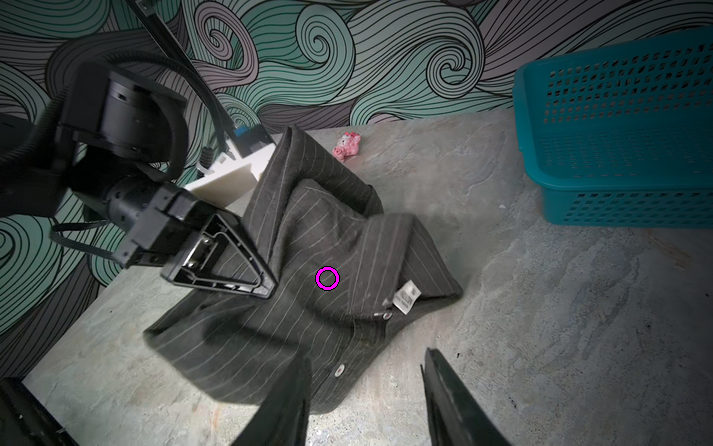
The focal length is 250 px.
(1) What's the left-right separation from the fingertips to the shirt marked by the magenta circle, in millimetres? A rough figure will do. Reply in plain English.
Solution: Estimate: 33 mm to the left.
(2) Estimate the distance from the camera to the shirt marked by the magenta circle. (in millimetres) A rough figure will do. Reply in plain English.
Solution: I'd estimate 237 mm.
